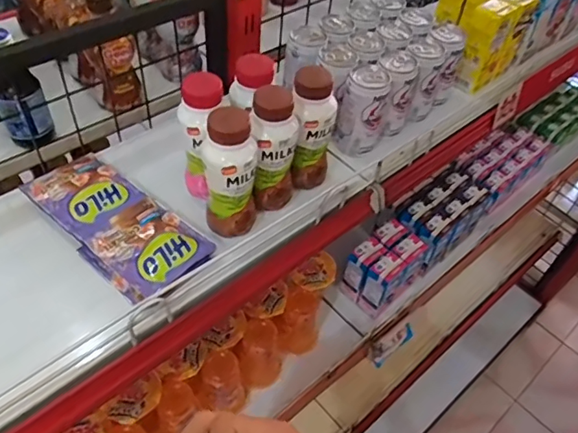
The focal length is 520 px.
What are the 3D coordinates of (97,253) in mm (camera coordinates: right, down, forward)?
(-188, 36, 511)

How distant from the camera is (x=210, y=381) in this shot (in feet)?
2.217

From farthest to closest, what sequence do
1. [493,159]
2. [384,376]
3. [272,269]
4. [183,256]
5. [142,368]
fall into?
[384,376] → [493,159] → [272,269] → [142,368] → [183,256]

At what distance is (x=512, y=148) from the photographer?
1013 mm

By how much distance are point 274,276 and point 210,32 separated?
32.6 cm

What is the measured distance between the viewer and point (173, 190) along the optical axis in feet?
1.982

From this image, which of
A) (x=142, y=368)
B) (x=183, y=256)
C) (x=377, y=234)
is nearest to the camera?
(x=183, y=256)

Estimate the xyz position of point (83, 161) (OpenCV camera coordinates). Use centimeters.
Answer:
(-23.5, -6.3, 59.7)

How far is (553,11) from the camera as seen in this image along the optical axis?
79.0 cm

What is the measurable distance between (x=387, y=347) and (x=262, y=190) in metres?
0.455

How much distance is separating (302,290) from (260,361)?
4.53 inches

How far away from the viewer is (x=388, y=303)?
84.6 centimetres

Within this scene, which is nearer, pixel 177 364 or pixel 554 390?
pixel 177 364

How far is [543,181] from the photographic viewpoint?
1.049 meters

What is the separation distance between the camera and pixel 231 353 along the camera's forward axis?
68.0cm

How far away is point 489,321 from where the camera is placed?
1.658m

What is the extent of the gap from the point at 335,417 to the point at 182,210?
2.240 ft

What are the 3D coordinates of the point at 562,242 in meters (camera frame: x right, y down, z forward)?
(0.798, 0.077, 1.519)

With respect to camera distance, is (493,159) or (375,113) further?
(493,159)

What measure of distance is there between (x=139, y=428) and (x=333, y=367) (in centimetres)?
28.3

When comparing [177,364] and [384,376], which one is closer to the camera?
[177,364]

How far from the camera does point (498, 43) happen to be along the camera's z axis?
72.3cm

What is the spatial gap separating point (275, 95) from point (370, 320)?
468mm
